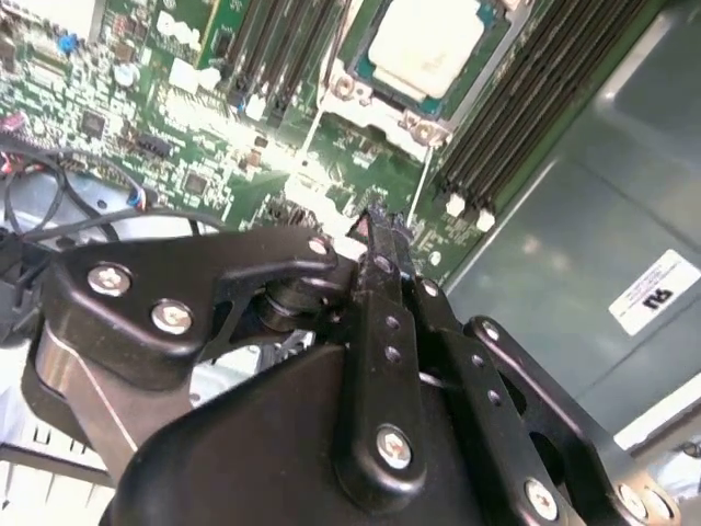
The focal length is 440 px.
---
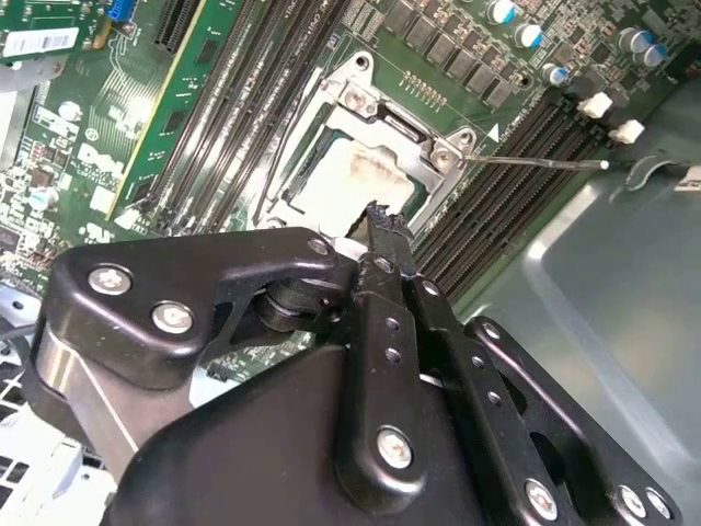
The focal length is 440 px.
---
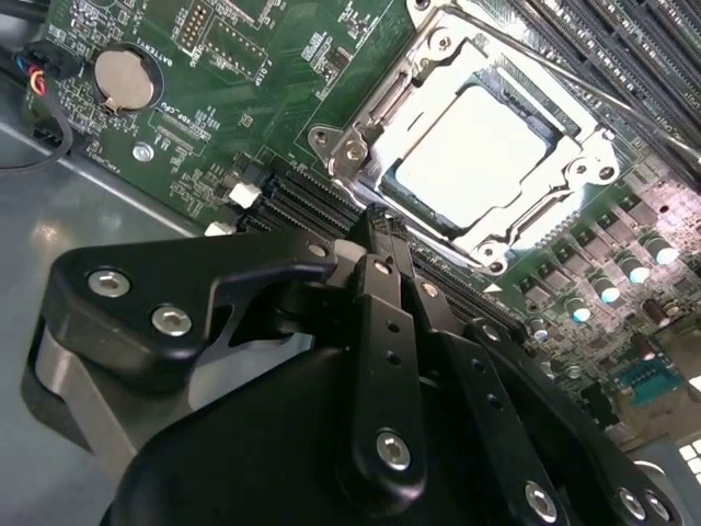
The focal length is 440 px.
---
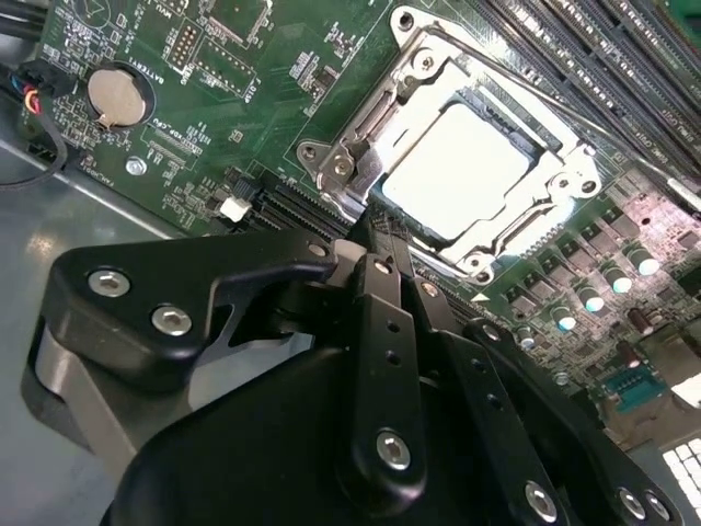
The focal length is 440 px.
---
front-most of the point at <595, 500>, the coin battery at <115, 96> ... The point at <595, 500>.
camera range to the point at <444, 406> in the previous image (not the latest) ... 86 mm.
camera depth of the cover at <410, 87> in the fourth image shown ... 146 mm.
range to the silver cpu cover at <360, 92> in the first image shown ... 213 mm.
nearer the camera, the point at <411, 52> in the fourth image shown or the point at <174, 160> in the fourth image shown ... The point at <411, 52> in the fourth image shown.
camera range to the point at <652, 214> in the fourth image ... 174 mm.
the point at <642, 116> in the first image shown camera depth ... 189 mm.
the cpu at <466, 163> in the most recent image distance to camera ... 157 mm.
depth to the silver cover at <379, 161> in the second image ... 190 mm.
